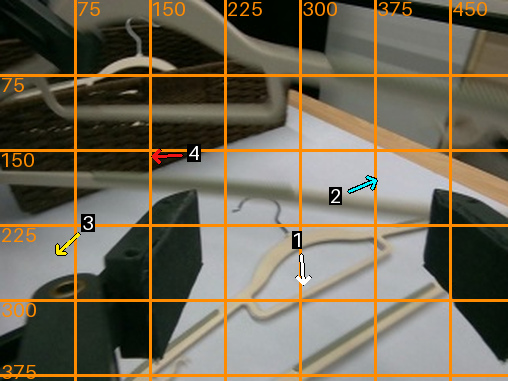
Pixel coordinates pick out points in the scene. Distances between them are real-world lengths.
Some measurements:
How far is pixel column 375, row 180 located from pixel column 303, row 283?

19.6 centimeters

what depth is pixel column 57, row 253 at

34.9 centimeters

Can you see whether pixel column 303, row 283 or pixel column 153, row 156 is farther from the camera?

pixel column 153, row 156

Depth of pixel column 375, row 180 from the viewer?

43.6 centimeters

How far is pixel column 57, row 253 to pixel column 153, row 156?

15.4 centimeters

